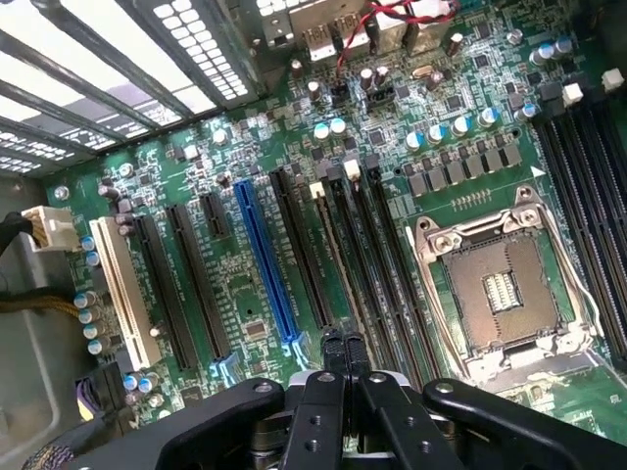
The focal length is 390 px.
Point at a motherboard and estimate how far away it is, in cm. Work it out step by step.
Location: (388, 201)
Edges: (73, 221), (587, 221)
Span in pixels = 587 − 73 = 514 px
Real span ≈ 28.5 cm
Depth = focal length × real span ÷ span in pixels = 390 × 28.5 ÷ 514 = 21.6 cm
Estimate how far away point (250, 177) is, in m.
0.218
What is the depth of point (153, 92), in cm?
17.5
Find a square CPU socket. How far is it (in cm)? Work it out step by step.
Location: (504, 298)
Edges: (486, 241), (517, 344)
Span in pixels = √((517 − 486)² + (344 − 241)²) = 108 px
Real span ≈ 5.7 cm
Depth = focal length × real span ÷ span in pixels = 390 × 5.7 ÷ 108 = 20.6 cm
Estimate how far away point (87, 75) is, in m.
0.149
